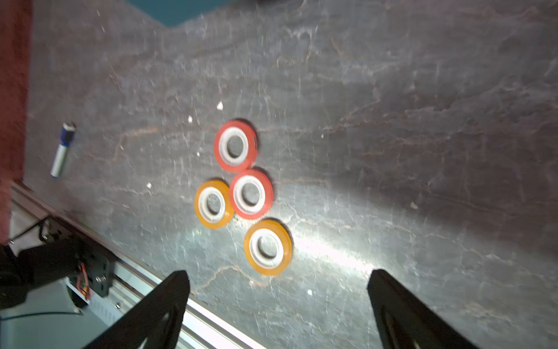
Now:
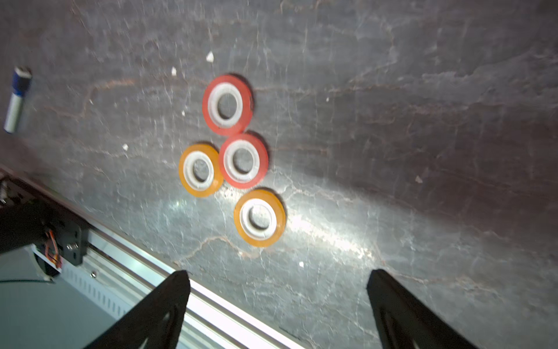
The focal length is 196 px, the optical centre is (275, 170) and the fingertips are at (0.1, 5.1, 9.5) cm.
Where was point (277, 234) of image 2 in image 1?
[284, 262]
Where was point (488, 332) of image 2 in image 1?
out of view
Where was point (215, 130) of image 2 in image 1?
[225, 168]
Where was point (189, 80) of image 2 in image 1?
[203, 126]
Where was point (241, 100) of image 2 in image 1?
[247, 140]
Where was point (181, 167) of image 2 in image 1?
[197, 202]
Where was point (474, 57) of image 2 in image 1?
[449, 93]
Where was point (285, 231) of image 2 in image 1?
[293, 260]
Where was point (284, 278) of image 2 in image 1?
[294, 307]
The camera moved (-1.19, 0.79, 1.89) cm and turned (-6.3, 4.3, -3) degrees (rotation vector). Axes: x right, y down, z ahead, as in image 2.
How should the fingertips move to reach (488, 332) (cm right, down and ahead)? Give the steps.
Same point in image 1: out of view, so can't triangulate
Depth ≈ 15.4 cm
Right of the camera ≈ 16.8 cm
Down from the camera ≈ 11.9 cm
From the fingertips = (right, down, depth) - fingertips = (16.8, 11.9, 15.4) - (0.1, 5.1, 9.5) = (16.7, 6.8, 5.9) cm
Is that point where the fingertips would close? no
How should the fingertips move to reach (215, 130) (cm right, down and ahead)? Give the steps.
Same point in image 1: (225, 168)
Lens distortion: small, but non-square pixels can throw off triangulation
Depth ≈ 19.9 cm
Right of the camera ≈ -6.1 cm
Down from the camera ≈ -3.8 cm
From the fingertips = (right, down, depth) - fingertips = (-6.1, -3.8, 19.9) - (0.1, 5.1, 9.5) = (-6.2, -8.9, 10.4) cm
Is that point where the fingertips would close? no
